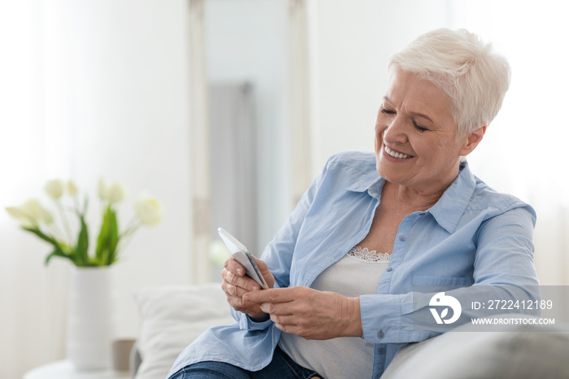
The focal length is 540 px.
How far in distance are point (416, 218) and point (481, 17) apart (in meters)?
2.16

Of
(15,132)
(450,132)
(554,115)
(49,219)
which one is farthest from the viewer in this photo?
(15,132)

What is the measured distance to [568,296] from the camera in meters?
2.40

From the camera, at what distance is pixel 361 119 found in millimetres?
3268

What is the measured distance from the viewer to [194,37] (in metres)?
3.36

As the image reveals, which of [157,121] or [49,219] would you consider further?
[157,121]

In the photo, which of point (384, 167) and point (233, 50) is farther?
point (233, 50)

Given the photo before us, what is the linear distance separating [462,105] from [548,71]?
5.27 ft

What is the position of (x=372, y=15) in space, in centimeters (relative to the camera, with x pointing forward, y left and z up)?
(329, -53, 105)

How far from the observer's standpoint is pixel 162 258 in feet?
10.5

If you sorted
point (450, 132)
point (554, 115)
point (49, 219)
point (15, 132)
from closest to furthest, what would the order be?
point (450, 132) < point (49, 219) < point (554, 115) < point (15, 132)

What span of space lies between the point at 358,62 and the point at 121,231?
1.71m

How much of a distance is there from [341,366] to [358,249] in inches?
9.8

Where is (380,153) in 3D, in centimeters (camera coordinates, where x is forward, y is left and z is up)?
(122, -22, 8)

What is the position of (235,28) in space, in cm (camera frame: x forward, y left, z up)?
(343, 31, 102)

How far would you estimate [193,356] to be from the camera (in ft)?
3.67

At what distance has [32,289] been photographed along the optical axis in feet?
9.98

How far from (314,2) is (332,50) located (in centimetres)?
32

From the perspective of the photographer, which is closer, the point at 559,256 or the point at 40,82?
the point at 559,256

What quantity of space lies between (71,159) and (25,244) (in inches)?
21.3

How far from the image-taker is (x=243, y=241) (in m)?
3.41

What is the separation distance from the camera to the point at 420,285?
3.50 ft

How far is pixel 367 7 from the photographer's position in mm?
3283
